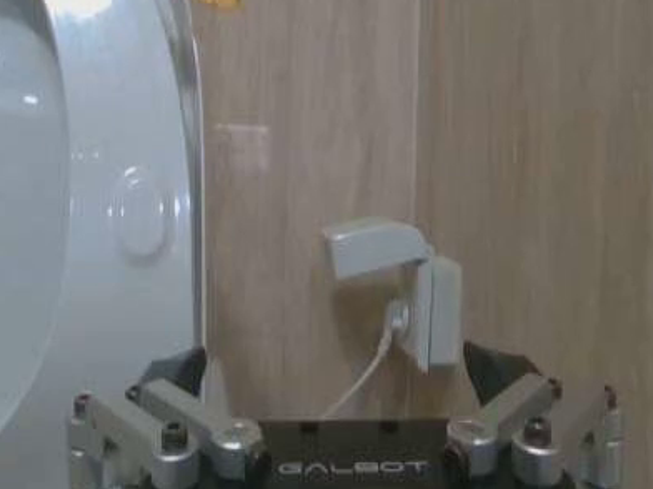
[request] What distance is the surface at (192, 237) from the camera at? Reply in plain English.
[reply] Looking through the camera, the surface at (192, 237) is about 347 mm away.
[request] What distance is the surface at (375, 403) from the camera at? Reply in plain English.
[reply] Looking through the camera, the surface at (375, 403) is about 714 mm away.
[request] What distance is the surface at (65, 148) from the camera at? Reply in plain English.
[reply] Looking through the camera, the surface at (65, 148) is about 399 mm away.
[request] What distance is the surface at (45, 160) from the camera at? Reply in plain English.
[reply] Looking through the camera, the surface at (45, 160) is about 398 mm away.
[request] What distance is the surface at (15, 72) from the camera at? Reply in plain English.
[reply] Looking through the camera, the surface at (15, 72) is about 401 mm away.
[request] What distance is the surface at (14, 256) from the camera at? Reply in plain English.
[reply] Looking through the camera, the surface at (14, 256) is about 388 mm away.
